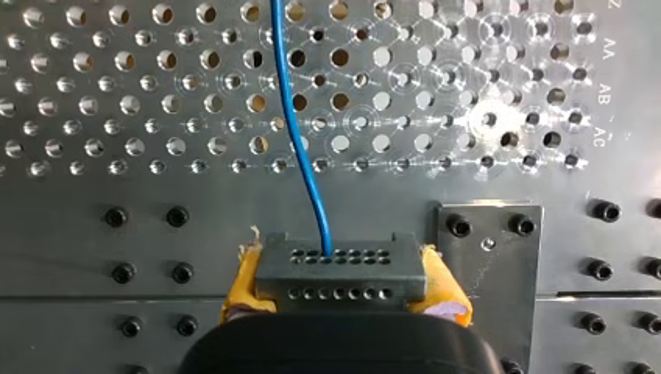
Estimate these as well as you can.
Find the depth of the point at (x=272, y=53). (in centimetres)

approx. 21.8 centimetres

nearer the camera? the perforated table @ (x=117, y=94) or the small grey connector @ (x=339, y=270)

the small grey connector

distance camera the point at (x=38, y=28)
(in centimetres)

approx. 21.8 centimetres

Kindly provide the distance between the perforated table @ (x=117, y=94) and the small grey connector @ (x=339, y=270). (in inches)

approx. 6.6 inches

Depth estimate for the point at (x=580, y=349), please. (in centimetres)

approx. 25.1 centimetres

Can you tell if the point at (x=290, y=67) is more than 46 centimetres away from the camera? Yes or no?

no

